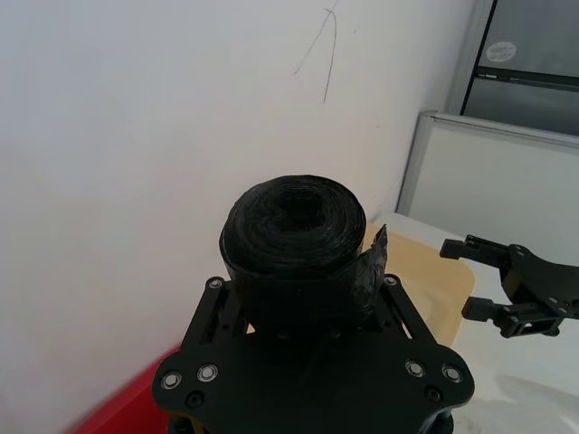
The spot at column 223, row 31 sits 29.6 centimetres from the camera.
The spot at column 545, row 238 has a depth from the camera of 78.5 centimetres.
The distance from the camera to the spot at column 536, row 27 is 77.1 centimetres.
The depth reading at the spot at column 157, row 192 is 31.5 centimetres.
